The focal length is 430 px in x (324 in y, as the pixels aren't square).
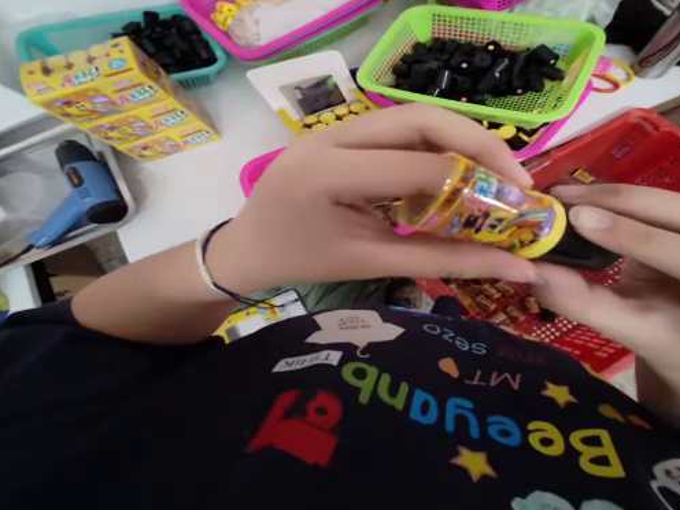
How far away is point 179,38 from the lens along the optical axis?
0.85m

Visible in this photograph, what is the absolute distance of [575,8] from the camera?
640 mm

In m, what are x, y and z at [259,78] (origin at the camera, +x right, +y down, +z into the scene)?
(-0.135, -0.382, 0.675)

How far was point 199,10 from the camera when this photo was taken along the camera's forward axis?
31.33 inches

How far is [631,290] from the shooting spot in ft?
0.54

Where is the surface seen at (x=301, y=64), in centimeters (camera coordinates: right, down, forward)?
(-6.4, -40.2, 64.9)

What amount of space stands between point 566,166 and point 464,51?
45.3cm

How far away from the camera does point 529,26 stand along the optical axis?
25.12 inches

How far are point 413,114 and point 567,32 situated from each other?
0.74m

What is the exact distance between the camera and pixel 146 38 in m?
0.87

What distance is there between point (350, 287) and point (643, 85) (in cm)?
95.1

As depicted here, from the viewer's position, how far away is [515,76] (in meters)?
0.64

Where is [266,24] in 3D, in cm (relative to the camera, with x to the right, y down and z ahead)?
(-14.9, -59.9, 78.6)

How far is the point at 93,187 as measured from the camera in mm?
830

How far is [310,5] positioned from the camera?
0.77 metres
